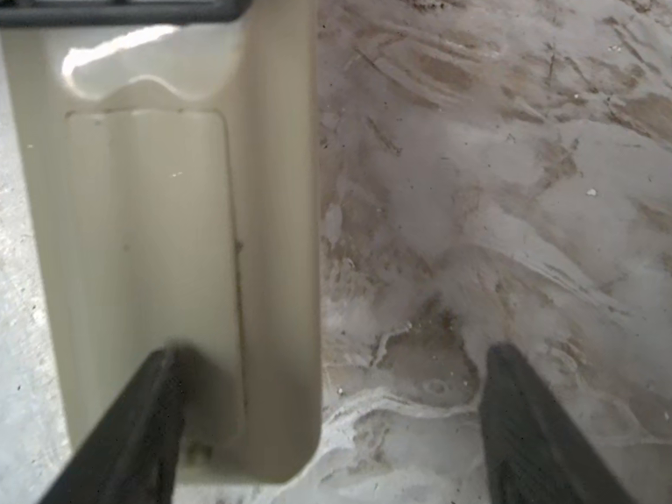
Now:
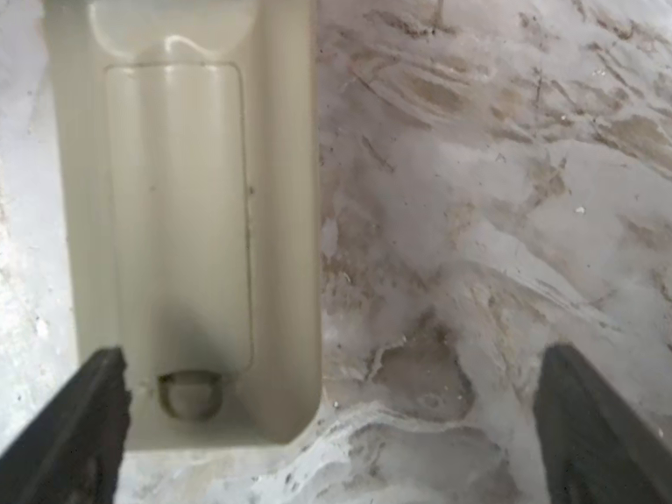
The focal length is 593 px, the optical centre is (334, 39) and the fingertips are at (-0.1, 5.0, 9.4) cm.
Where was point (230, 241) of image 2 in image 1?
[217, 303]
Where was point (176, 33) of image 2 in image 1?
[150, 73]
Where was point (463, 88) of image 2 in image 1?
[473, 65]
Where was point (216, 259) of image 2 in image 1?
[202, 322]
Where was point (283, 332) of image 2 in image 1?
[279, 380]
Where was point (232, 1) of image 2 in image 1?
[214, 38]
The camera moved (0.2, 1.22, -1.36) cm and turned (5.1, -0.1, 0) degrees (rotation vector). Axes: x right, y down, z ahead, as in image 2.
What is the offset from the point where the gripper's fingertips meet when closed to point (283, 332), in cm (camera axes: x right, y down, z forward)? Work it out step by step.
Match in image 1: (279, 380)
Lens distortion: small
With the camera's turn undone = (279, 380) rotated by (-5.1, 0.1, 0) degrees = (277, 454)
Parallax in y = 454 - 332 = 122 px
Pixels from centre = 454 - 39 = 415 px
Depth = (focal length × move down - pixels from centre × move ahead) / parallax = (593 × 1.22 - 415 × (-1.36)) / 122 = (723.46 - (-564.4)) / 122 = 1287.86 / 122 = 10.6 cm
Right of the camera ≈ -0.9 cm
Down from the camera ≈ 4.9 cm
From the fingertips = (right, down, depth) - fingertips = (-0.9, 4.9, 10.6) - (-0.1, 5.0, 9.4) = (-0.8, -0.1, 1.2) cm
Between the fingers? maybe
